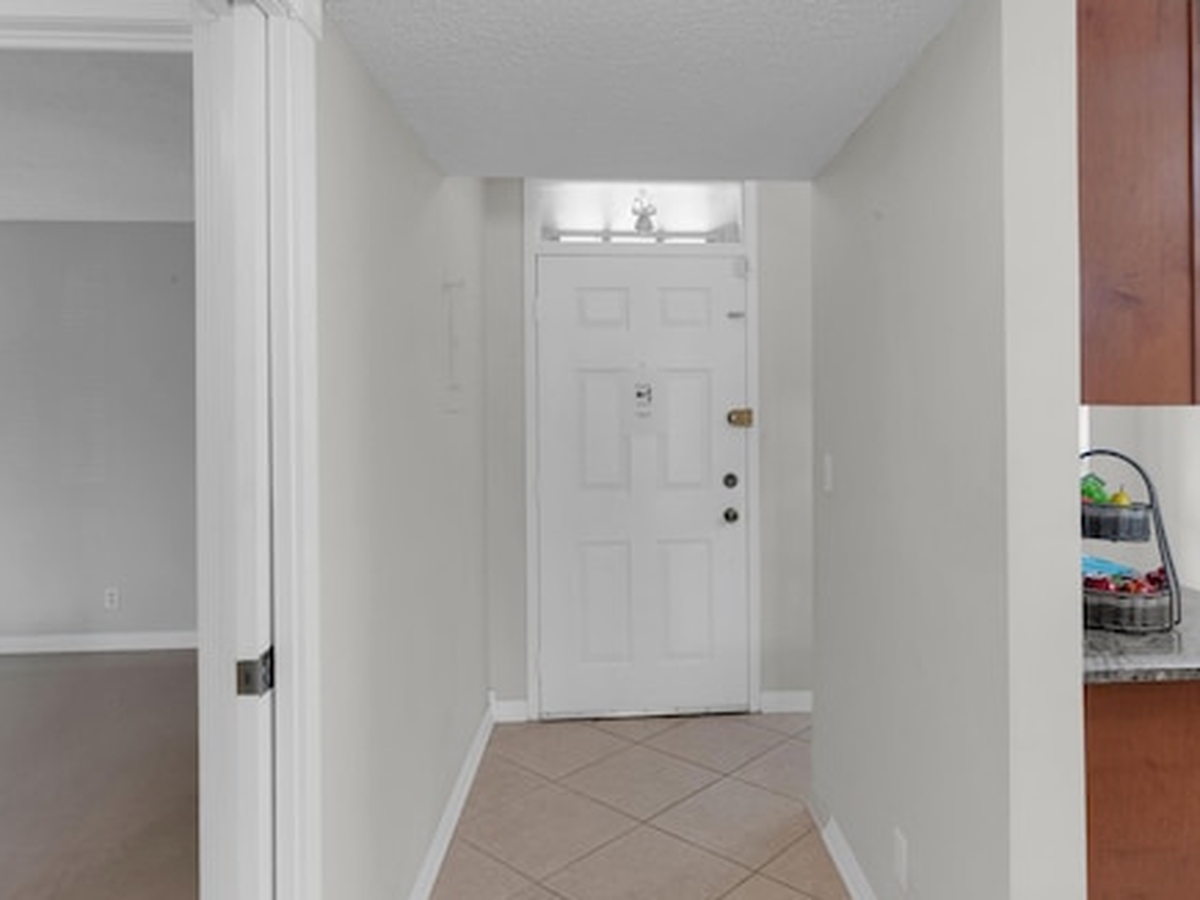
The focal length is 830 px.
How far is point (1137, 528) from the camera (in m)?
1.791
